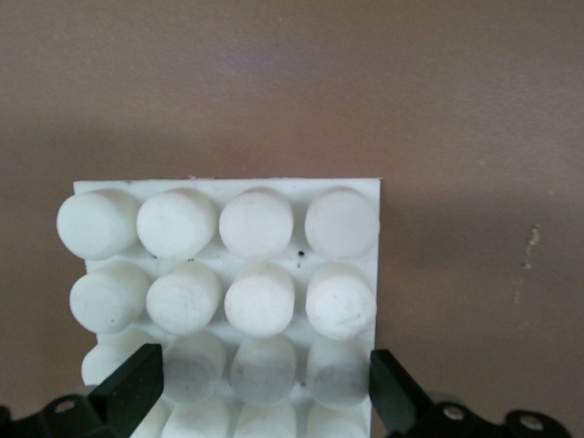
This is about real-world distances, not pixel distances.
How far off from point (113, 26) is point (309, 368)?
157 millimetres

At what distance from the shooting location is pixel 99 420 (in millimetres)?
97

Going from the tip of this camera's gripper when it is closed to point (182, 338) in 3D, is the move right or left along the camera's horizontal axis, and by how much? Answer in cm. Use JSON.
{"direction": "left", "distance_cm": 3.7}

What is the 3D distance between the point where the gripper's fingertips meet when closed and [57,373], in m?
0.107

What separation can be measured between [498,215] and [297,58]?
0.102 meters

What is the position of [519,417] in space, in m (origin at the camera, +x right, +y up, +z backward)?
(0.060, -0.053, -0.093)

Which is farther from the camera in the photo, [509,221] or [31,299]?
[31,299]

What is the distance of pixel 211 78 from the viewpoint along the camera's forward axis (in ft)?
0.457

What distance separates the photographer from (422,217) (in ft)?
0.477

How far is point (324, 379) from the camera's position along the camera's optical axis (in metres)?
0.139

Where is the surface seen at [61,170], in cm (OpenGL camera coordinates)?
(-10.0, 2.2, -15.0)

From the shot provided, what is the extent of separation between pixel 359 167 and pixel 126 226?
0.096 m

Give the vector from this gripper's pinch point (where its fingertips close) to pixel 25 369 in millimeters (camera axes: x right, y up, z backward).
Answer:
(-122, -14, -9)

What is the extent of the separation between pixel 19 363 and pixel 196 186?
130mm

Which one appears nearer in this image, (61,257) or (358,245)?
(358,245)

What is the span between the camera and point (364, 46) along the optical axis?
0.437 feet

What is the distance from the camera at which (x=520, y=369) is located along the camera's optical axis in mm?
157

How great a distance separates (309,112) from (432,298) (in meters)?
0.094

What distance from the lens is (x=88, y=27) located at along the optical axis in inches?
5.41

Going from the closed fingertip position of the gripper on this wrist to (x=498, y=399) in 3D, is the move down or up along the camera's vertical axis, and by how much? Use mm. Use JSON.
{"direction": "down", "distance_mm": 23}

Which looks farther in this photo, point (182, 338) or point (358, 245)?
point (182, 338)

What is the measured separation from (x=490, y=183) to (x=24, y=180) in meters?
0.197

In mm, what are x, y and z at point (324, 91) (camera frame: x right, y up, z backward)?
(12, 50, -138)

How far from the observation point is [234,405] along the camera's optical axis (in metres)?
0.159

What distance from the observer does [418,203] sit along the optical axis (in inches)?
5.69
